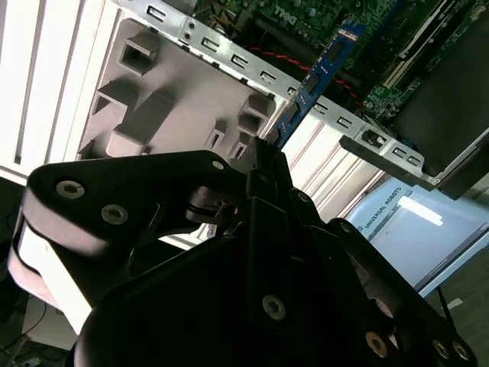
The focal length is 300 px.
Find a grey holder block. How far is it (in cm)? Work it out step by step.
Pixel: (140, 49)
Edges: (123, 47), (155, 58)
Apparent size = √((155 − 123)² + (58 − 47)²) = 34 px
Actual size ≈ 3.7 cm
Depth = focal length × actual size ÷ apparent size = 300 × 3.7 ÷ 34 = 32.6 cm
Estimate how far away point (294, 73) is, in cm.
21.4
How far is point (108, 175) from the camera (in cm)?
8.3
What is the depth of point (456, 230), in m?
0.462
